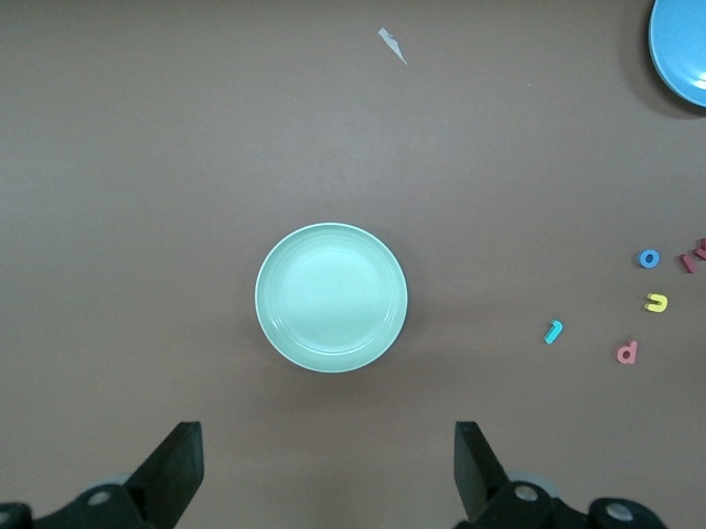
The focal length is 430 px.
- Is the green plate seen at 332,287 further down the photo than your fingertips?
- No.
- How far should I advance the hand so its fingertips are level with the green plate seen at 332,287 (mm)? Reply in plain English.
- Approximately 410 mm.
